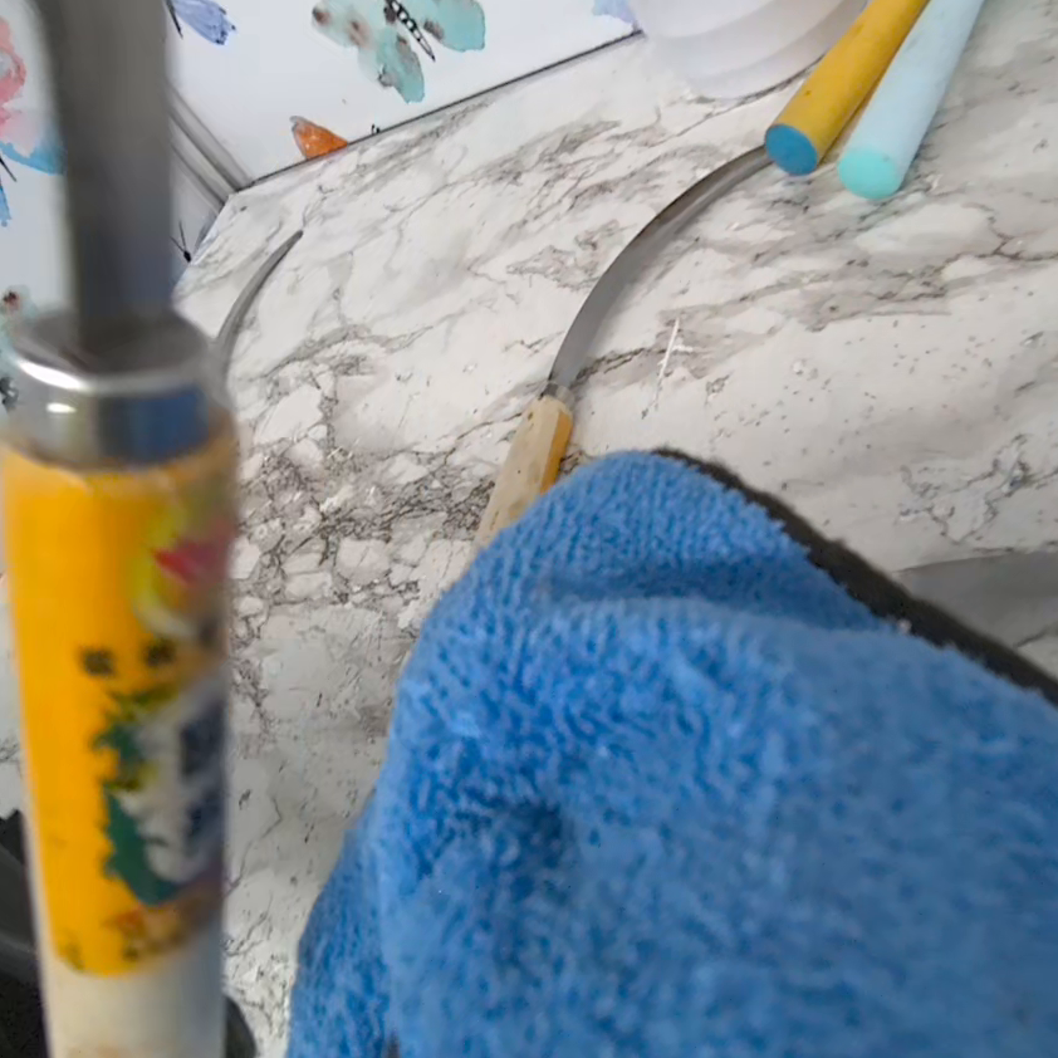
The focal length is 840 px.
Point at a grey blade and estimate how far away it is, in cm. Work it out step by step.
Location: (749, 162)
Endpoints: (551, 371), (739, 155)
Apparent size = √((739 − 551)² + (371 − 155)²) = 286 px
Actual size ≈ 12.6 cm
Distance from the camera = focal length × actual size ÷ apparent size = 840 × 12.6 ÷ 286 = 37.0 cm
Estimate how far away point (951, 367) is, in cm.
27.9
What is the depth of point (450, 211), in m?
0.523
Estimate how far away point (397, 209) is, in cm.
56.2
